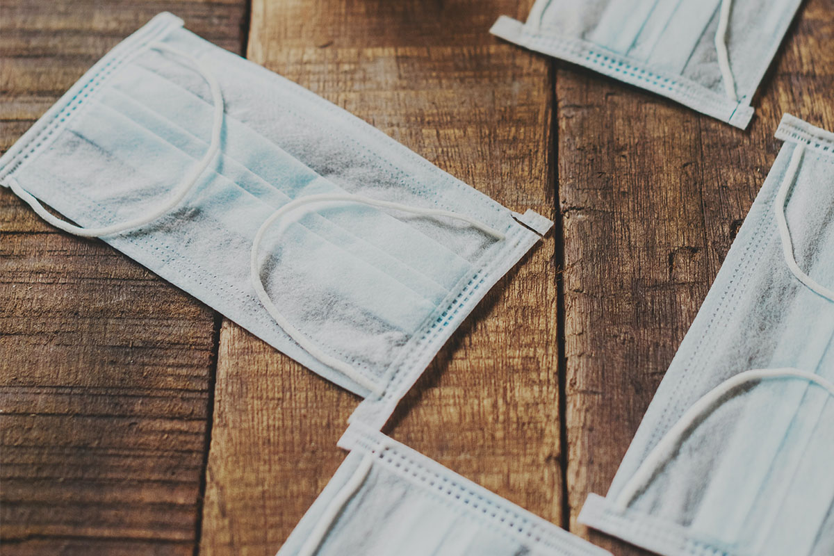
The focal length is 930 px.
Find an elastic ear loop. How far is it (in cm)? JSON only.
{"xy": [280, 231], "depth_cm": 36.3}
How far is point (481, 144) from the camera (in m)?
0.384
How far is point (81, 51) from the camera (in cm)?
40.9
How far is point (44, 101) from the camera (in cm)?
39.9
